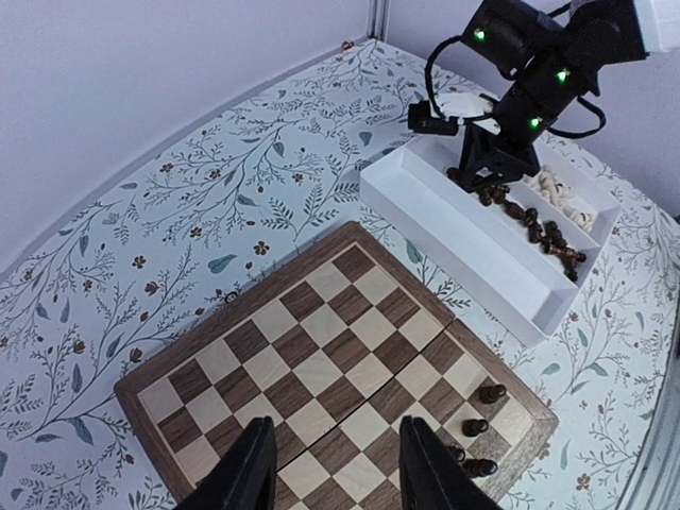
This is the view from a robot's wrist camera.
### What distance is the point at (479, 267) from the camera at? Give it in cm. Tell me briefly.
The depth is 37.1 cm.

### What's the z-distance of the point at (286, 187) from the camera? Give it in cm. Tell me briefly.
Looks like 42.5 cm.

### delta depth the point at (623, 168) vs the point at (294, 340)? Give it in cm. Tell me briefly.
19.8 cm behind.

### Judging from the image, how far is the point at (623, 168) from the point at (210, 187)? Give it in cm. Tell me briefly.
roughly 67.5 cm

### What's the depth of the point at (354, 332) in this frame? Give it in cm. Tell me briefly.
30.5 cm or so.

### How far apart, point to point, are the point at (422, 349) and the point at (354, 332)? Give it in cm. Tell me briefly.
They're about 6.1 cm apart.

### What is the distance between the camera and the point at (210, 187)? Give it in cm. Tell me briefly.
Estimated at 42.3 cm.

